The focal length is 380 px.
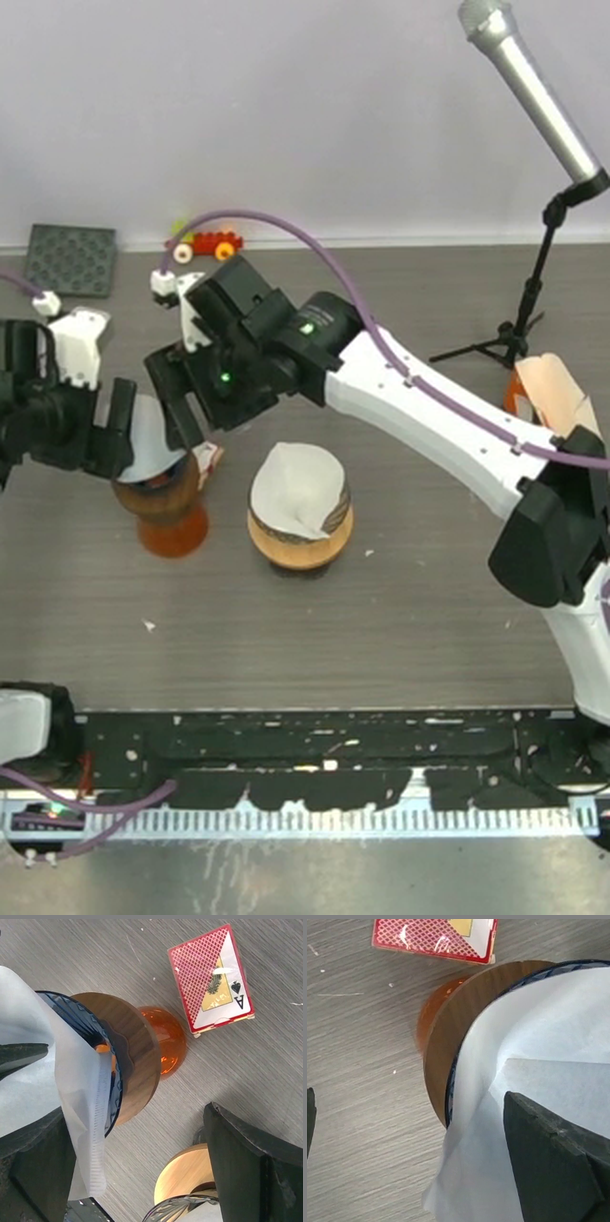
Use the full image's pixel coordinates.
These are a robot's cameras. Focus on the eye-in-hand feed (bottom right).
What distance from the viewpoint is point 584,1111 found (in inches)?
5.33

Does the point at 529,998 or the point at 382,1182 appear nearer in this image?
the point at 529,998

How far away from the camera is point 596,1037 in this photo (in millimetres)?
128

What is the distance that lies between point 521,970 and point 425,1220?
268mm

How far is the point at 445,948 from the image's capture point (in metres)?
0.281

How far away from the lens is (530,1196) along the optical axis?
11.7 cm

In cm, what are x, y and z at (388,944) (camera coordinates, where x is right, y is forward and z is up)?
(-5.3, 27.3, 9.5)

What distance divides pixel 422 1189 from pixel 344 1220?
7.8 centimetres

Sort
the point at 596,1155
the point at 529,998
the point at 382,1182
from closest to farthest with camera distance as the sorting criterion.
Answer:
the point at 596,1155 → the point at 529,998 → the point at 382,1182

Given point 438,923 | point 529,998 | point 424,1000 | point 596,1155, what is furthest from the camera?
point 424,1000

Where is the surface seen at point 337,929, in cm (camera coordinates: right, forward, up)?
(-9.6, 28.2, 11.2)

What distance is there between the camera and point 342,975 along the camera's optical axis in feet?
0.954

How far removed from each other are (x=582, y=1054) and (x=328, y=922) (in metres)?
0.234

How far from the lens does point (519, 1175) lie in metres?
0.129

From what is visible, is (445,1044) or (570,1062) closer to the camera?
(570,1062)

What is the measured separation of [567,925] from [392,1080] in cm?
19.5

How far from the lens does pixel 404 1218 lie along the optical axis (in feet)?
1.151

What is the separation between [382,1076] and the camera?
12.45 inches

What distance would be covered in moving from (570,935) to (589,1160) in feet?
0.906

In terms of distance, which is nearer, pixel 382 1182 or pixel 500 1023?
pixel 500 1023

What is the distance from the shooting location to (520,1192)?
12.8cm

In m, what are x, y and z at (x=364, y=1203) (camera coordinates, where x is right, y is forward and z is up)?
(-0.087, 0.340, -0.122)

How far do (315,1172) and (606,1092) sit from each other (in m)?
0.273
